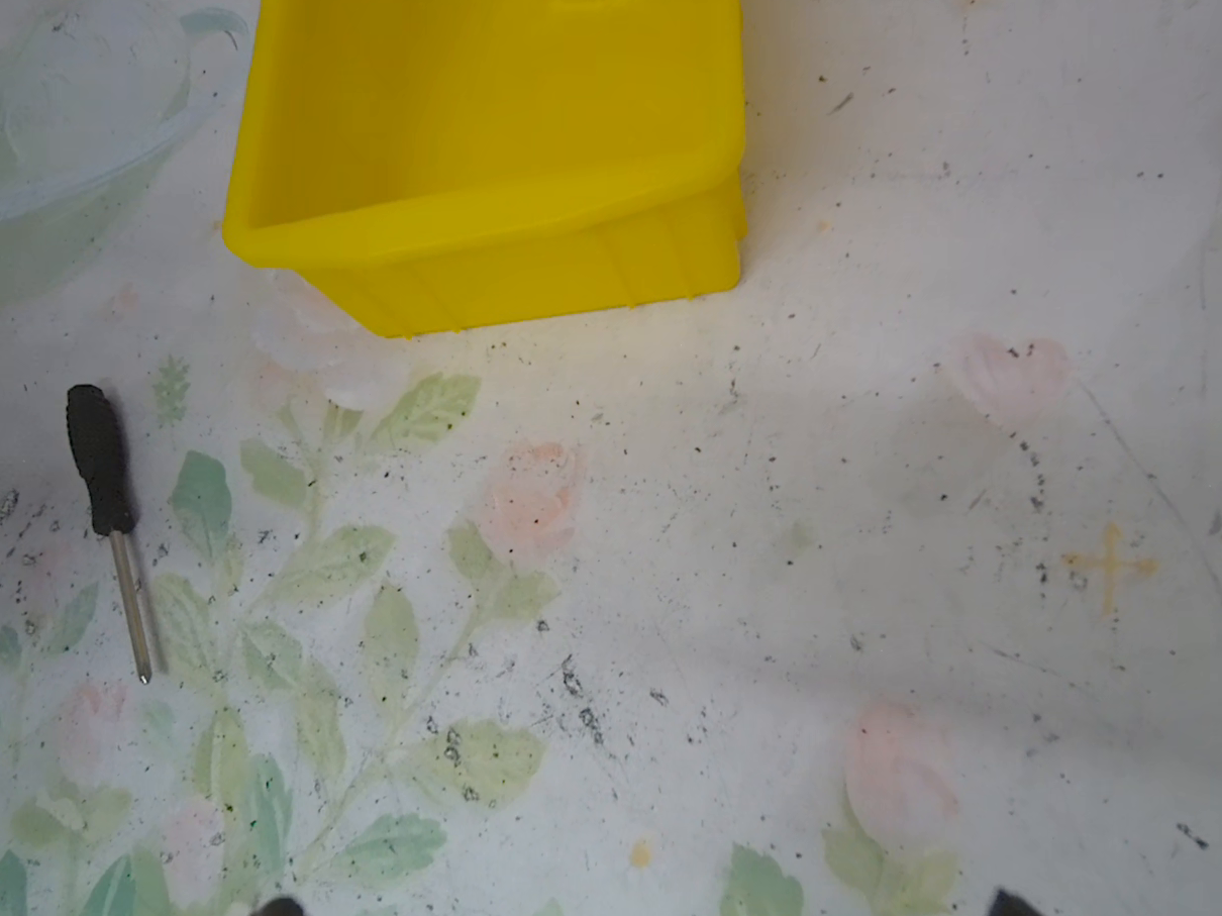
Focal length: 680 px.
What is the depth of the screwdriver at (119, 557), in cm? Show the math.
True size ~ 13.9 cm
Edges: (85, 384), (144, 682)
Size in pixels = sqrt((144 - 85)**2 + (682 - 384)**2) = 304 px
Distance = focal length * true size / size in pixels = 680 * 13.9 / 304 = 31.1 cm
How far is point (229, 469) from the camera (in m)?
0.307
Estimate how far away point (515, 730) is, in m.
0.247
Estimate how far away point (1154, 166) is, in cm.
22.8
